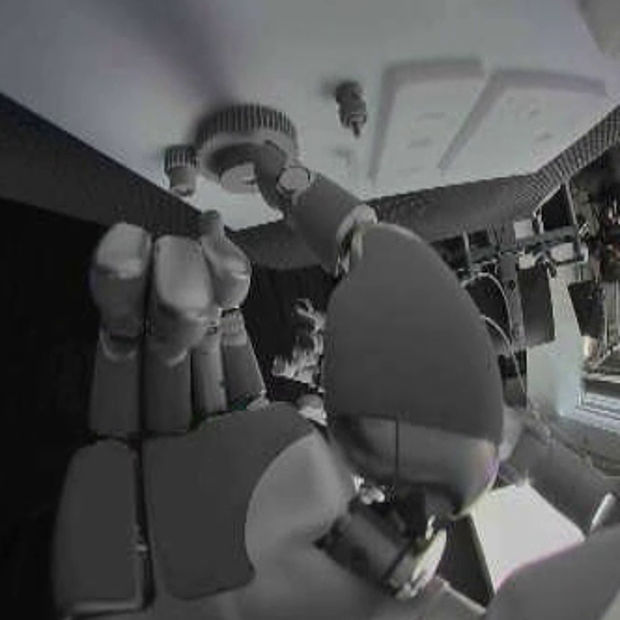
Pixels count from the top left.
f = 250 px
The gear located at x=245, y=148 lies at roughly 11.5 cm from the camera.
The segment joining the gear located at x=245, y=148 and the spot at pixel x=150, y=58 has a length of 6.0 cm.
Seen from the camera, the spot at pixel x=208, y=77 lies at a depth of 8.0 cm.
Of the pair the spot at pixel x=163, y=49 and the spot at pixel x=228, y=99, the one farther out is the spot at pixel x=228, y=99.
Between the spot at pixel x=415, y=58 and the spot at pixel x=150, y=58, the one more in the foreground is the spot at pixel x=150, y=58.
